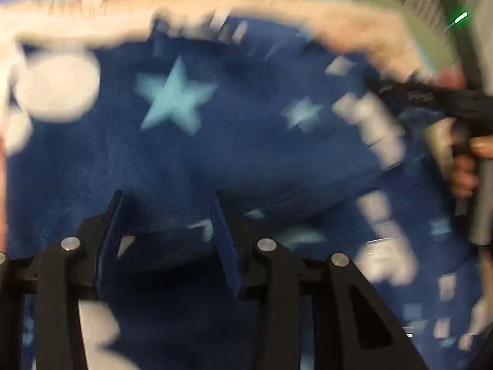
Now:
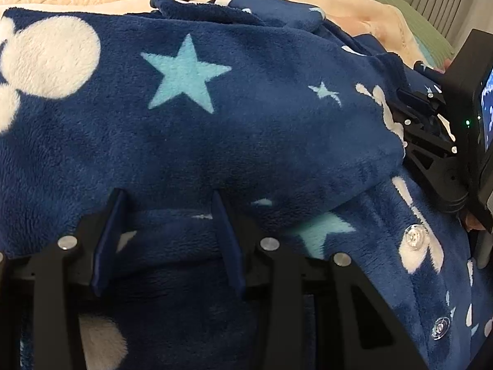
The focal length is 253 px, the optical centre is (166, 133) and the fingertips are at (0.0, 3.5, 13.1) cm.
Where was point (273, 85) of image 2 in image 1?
[256, 107]
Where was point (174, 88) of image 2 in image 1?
[165, 107]
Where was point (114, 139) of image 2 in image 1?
[114, 153]
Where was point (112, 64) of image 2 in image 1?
[111, 86]
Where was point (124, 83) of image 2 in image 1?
[121, 104]
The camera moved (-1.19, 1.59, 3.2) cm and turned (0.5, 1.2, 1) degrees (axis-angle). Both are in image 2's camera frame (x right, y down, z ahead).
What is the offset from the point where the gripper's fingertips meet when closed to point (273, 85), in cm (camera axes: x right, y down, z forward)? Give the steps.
Match in image 1: (256, 107)
Lens distortion: too large to triangulate
Depth by eye ≈ 14.6 cm
Right of the camera ≈ 6.7 cm
Down from the camera ≈ -3.0 cm
From the fingertips = (right, down, depth) - fingertips = (6.7, -3.0, 14.6) - (0.0, 3.5, 13.1) = (6.7, -6.5, 1.5) cm
Between the fingers? no
